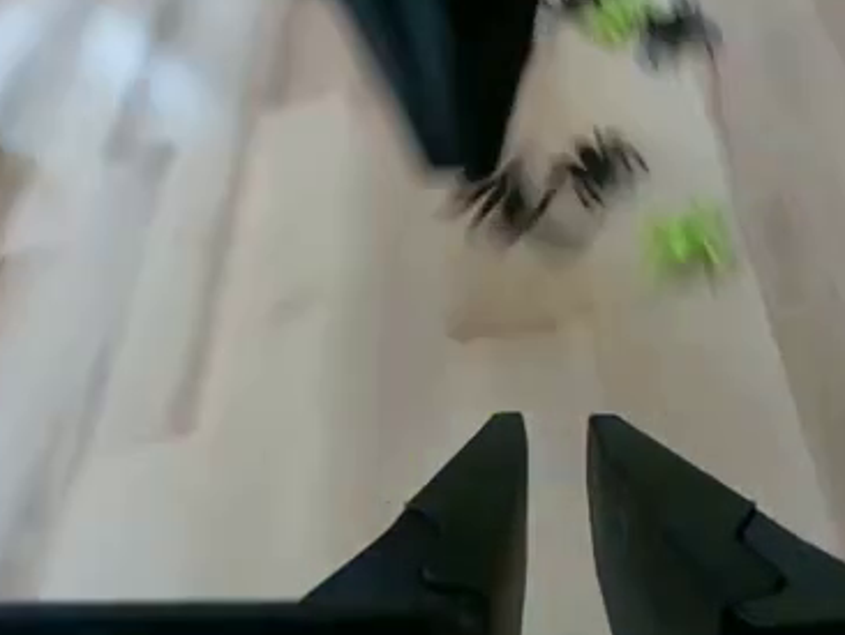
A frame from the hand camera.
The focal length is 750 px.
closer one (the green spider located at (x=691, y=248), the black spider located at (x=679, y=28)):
The green spider.
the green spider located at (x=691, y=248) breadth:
2.4 centimetres.
